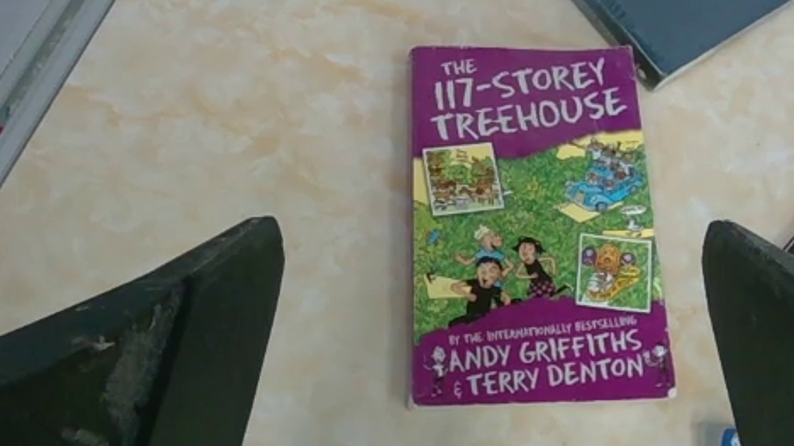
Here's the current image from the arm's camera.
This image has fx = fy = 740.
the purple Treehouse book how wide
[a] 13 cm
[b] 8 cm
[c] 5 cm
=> a
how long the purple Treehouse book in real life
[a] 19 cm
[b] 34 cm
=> a
